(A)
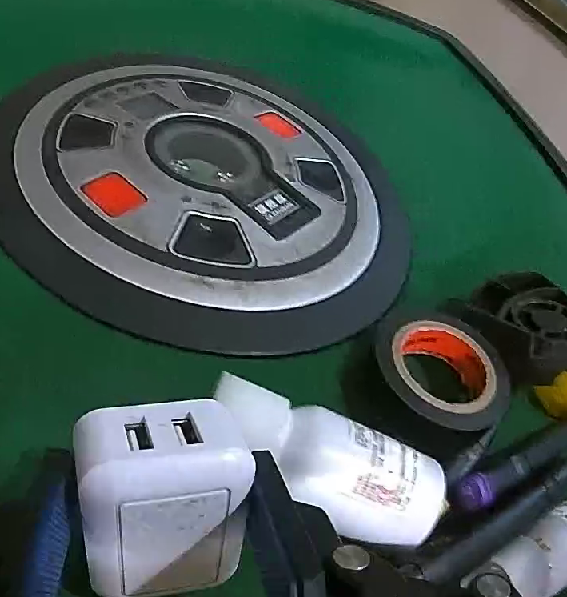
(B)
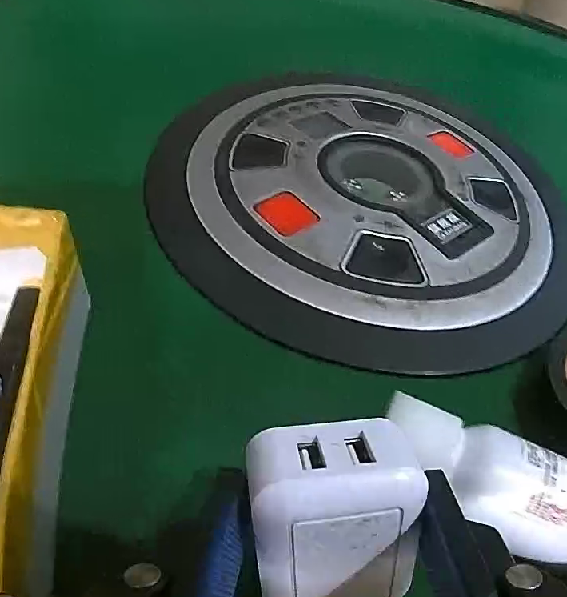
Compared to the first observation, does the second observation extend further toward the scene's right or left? Left.
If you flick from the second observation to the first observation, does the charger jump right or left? Left.
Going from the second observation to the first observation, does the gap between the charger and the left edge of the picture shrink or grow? Shrink.
